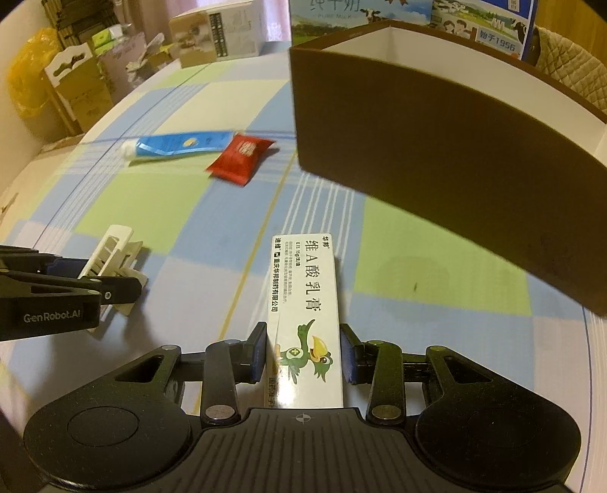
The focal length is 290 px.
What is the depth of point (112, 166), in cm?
29.8
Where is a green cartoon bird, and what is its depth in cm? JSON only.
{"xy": [296, 358], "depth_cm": 12.4}
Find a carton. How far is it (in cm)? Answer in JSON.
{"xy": [224, 31], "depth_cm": 41.7}
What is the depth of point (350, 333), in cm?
12.2
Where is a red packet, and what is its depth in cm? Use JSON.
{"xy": [237, 163], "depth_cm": 25.1}
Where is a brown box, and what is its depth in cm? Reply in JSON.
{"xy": [414, 120], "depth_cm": 15.7}
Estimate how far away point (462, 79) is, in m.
0.278
